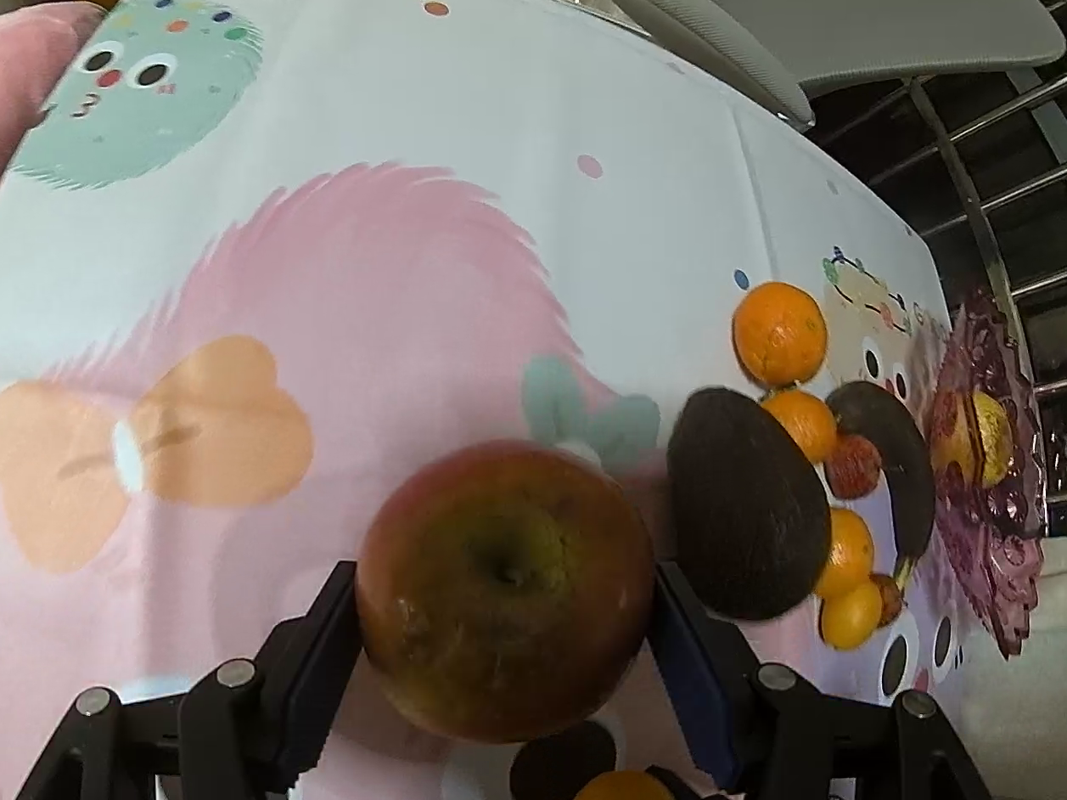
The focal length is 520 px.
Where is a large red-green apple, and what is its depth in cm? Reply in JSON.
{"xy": [504, 571], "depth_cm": 8.8}
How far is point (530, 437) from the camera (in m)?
0.166
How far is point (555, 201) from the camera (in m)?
0.186
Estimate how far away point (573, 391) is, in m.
0.175
